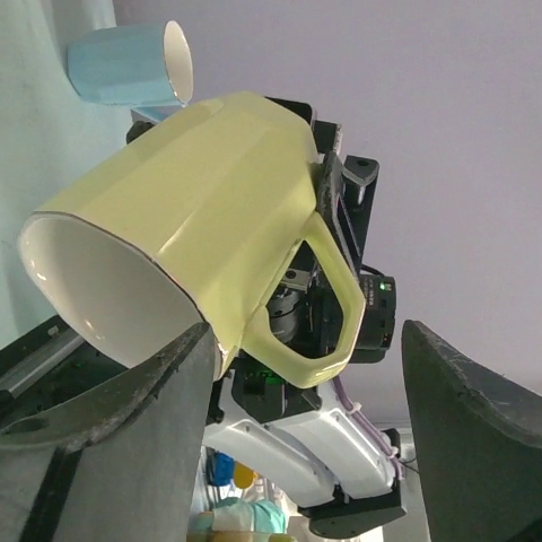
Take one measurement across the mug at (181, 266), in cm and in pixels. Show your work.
Real size ≈ 11.0 cm
Edge pixels: (53, 306), (324, 222)
Size in pixels = sqrt((324 - 53)^2 + (306 - 222)^2) = 284 px
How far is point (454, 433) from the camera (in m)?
0.091
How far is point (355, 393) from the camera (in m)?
0.808
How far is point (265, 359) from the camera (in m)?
0.168
